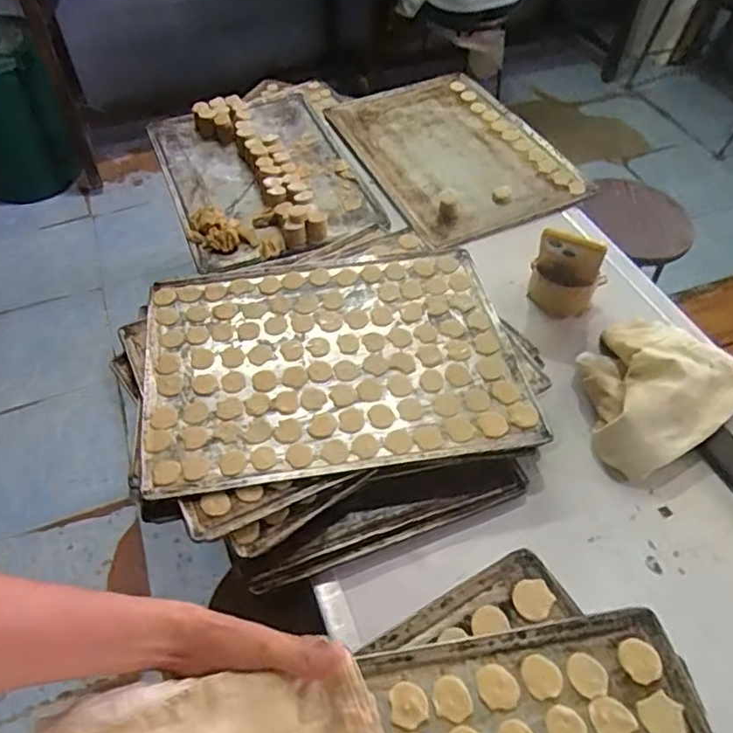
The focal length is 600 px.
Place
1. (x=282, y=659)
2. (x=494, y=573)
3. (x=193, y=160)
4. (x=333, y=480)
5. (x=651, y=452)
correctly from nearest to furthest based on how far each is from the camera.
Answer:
(x=282, y=659) → (x=494, y=573) → (x=333, y=480) → (x=651, y=452) → (x=193, y=160)

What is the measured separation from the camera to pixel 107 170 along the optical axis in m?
2.323

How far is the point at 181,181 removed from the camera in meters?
1.040

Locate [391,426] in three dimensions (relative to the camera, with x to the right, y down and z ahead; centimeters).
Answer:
(2.8, 6.9, 69.8)

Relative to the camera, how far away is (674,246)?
1321mm

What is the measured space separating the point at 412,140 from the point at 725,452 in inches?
30.00

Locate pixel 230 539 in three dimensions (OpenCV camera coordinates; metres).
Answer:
(-0.140, 0.177, 0.614)

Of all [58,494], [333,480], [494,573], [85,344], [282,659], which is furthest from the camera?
[85,344]

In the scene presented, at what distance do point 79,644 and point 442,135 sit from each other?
3.444 feet

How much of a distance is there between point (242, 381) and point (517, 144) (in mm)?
742

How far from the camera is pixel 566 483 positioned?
728mm

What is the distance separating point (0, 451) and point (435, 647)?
1553 millimetres

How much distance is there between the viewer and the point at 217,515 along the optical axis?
0.621 metres

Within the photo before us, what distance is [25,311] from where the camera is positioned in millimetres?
1953

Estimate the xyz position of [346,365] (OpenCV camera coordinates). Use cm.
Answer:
(-2.6, -0.2, 75.1)

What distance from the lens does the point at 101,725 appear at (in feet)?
1.450

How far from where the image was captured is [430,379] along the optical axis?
0.744 metres

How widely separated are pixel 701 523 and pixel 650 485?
62 mm

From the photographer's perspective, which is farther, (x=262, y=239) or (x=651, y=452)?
(x=262, y=239)

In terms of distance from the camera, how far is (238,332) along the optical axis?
2.575 feet

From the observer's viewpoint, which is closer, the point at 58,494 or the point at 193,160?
the point at 193,160

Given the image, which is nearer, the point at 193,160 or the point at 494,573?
the point at 494,573

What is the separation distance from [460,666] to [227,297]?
536 mm
